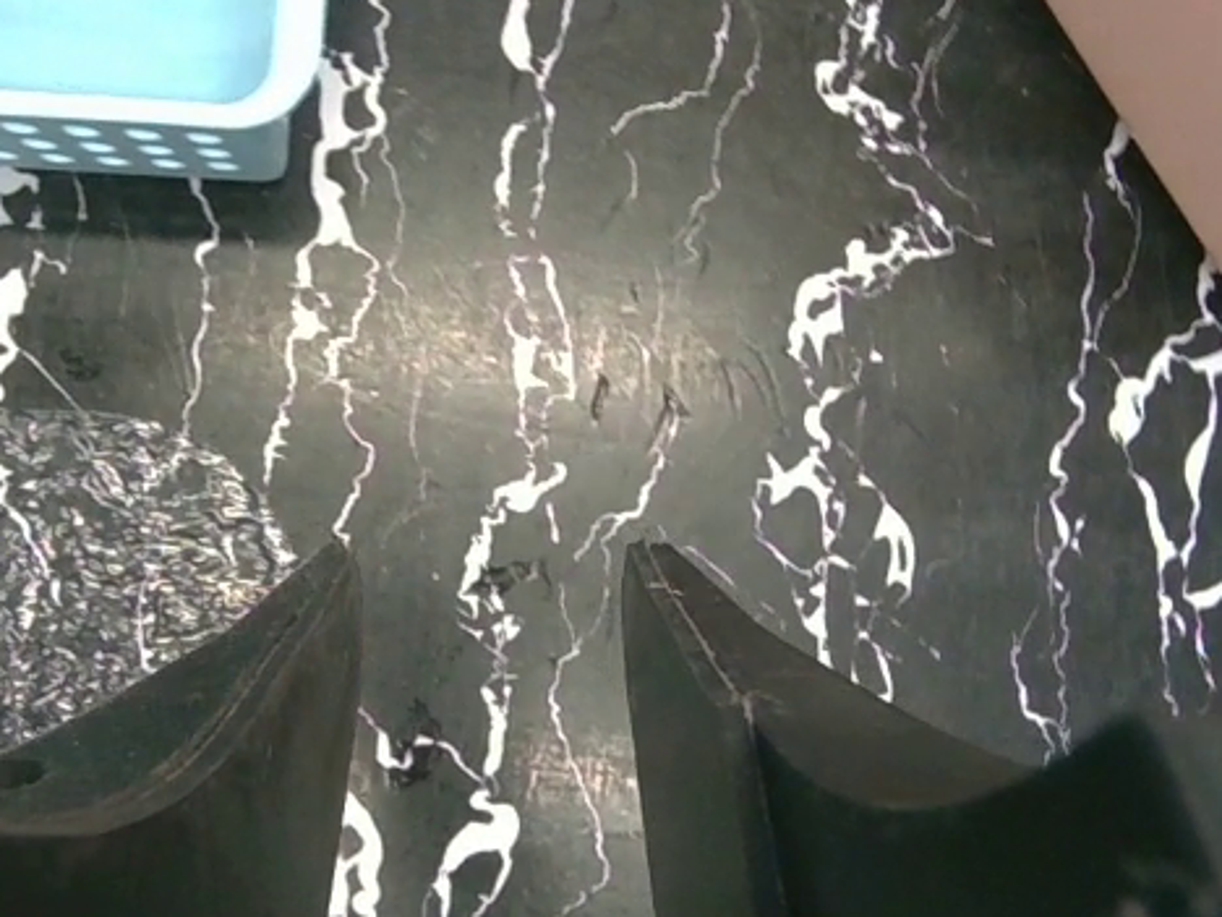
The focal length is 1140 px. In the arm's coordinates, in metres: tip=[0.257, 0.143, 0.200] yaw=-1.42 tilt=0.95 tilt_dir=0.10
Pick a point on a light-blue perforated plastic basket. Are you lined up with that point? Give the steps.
Light-blue perforated plastic basket: at (110, 50)
Going straight down, the gripper lands at: (432, 532)
Error right in the image ≈ -0.093 m
Error up in the image ≈ 0.141 m
Image right, in the arm's axes = (cos(yaw), sin(yaw)) = (cos(-1.42), sin(-1.42)) = (0.150, -0.989)
Image up, in the arm's axes = (-sin(yaw), cos(yaw)) = (0.989, 0.150)
Move = error right × image right + error up × image up = -0.093 × (0.150, -0.989) + 0.141 × (0.989, 0.150) = (0.125, 0.113) m
Target = tip + move = (0.257, 0.143) + (0.125, 0.113) = (0.382, 0.256) m
Distance to move = √(0.125² + 0.113²) = 0.169 m
Lined up (within 0.02 m)? 0.169 ≥ 0.02, so no
